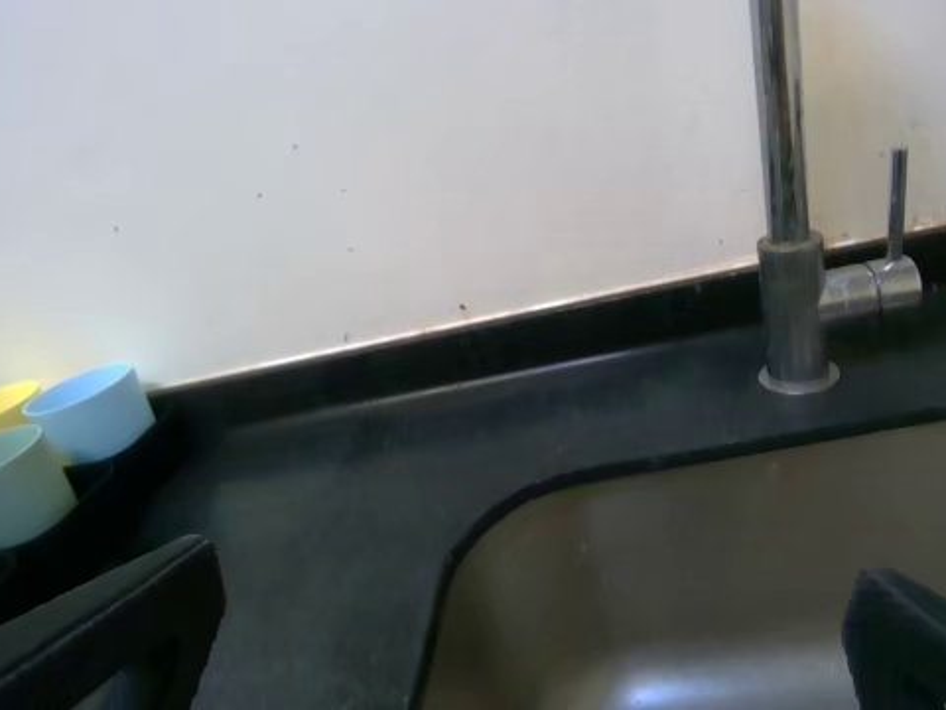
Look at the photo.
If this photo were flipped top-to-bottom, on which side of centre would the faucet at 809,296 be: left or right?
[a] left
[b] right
[b] right

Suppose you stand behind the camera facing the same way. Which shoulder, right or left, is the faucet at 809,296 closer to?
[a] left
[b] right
[b] right

